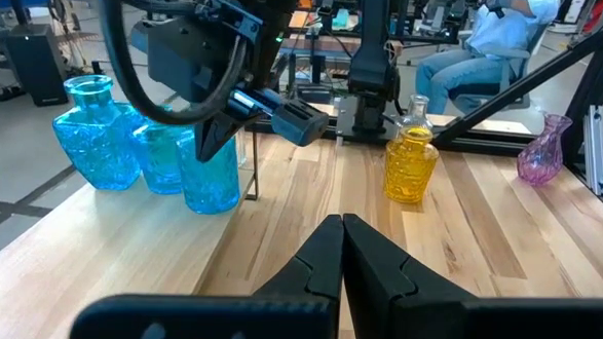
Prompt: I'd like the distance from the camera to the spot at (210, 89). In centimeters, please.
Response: About 22.2 centimeters.

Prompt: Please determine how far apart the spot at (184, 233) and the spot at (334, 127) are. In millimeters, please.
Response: About 386 millimeters.

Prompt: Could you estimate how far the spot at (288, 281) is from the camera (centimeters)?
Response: About 6.2 centimeters.

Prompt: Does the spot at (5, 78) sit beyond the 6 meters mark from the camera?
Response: No.

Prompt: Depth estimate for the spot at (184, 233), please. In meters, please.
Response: About 0.353 meters.

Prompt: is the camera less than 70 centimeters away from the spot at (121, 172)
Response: Yes.

